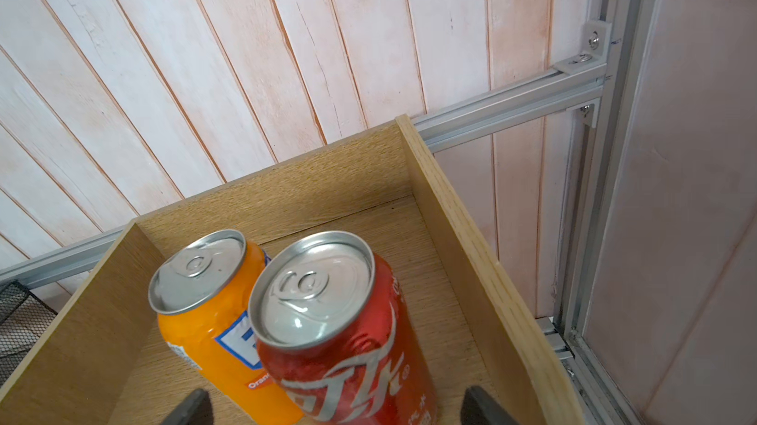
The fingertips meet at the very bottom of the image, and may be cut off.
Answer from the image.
Question: Shift the hand to face the red cola can at (345, 353): how much over and up or down?
Answer: Approximately 0.2 inches to the right and 0.2 inches up.

Question: how much do we shift the wrist sideways to center the fingers on the orange can at (221, 329)
Answer: Looks like 2.0 inches to the left.

